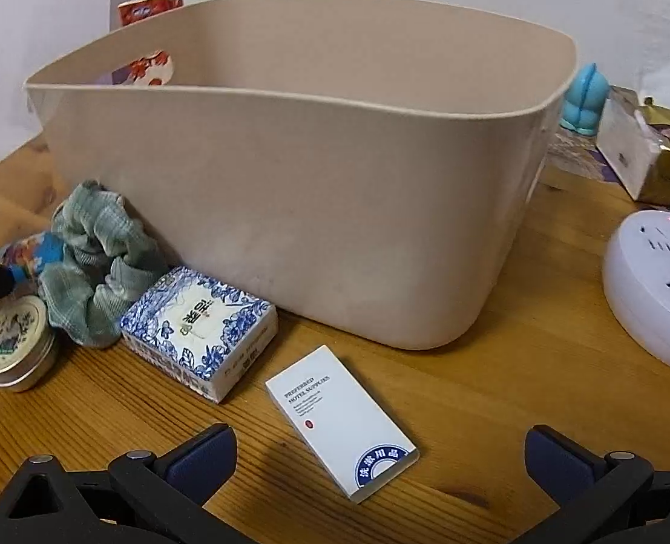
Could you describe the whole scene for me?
A large beige bin stands on a wooden table, with a green scrunchie, a round tin and two small boxes in front of it. A round white object sits at the right, and a blue object and another box are behind it. Two dark gripper fingers reach in from the bottom of the view.
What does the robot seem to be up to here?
It seems to be reaching toward small items on a table, perhaps to pick one up and put it in the bin.
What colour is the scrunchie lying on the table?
The scrunchie is a muted grey-green.
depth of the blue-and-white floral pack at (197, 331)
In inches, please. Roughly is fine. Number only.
7
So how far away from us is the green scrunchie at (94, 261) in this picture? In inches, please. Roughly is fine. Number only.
9
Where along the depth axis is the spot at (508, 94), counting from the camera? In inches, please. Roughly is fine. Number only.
10
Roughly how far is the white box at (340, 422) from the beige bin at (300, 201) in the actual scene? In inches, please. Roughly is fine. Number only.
3
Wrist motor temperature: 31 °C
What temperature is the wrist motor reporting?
31 °C
